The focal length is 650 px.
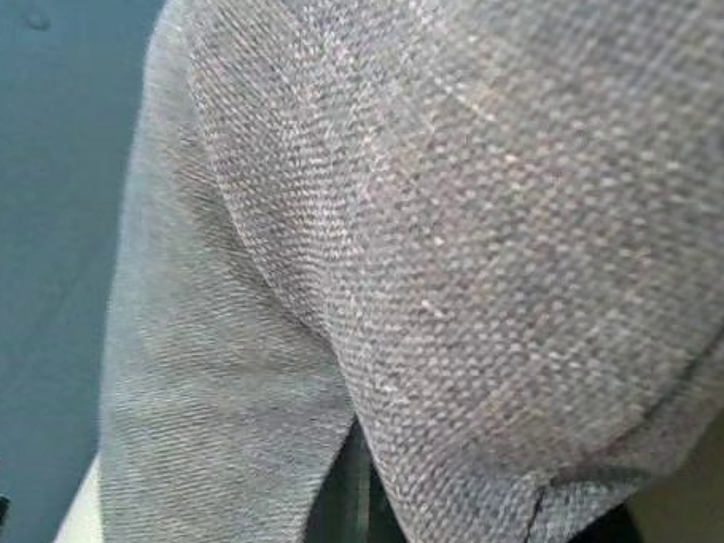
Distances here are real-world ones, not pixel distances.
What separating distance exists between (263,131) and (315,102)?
1.1 cm

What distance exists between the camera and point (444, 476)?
61 mm

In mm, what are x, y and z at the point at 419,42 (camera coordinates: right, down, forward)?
(5, -22, 62)

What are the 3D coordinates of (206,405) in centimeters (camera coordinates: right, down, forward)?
(-2.9, 2.5, 11.9)

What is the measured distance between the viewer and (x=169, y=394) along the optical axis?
0.123 meters

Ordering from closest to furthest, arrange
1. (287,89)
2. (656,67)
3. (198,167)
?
(656,67) → (287,89) → (198,167)

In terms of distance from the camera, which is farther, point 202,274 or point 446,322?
point 202,274

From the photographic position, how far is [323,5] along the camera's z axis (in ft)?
0.233

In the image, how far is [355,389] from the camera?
0.067m

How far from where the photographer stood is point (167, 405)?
0.123 metres

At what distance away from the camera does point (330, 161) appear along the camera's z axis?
69 millimetres

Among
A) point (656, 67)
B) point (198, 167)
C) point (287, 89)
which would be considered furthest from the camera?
point (198, 167)

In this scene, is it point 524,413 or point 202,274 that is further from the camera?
point 202,274

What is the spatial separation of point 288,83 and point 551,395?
45 mm

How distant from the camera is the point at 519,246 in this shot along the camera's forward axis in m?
0.056

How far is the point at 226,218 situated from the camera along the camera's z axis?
0.105 metres

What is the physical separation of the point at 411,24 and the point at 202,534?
0.095m

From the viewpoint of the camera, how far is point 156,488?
122 mm

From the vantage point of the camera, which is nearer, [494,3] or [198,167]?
[494,3]

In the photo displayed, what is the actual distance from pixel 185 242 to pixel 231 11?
0.045m

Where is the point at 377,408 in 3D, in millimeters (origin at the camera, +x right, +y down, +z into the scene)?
(2, 14, 64)
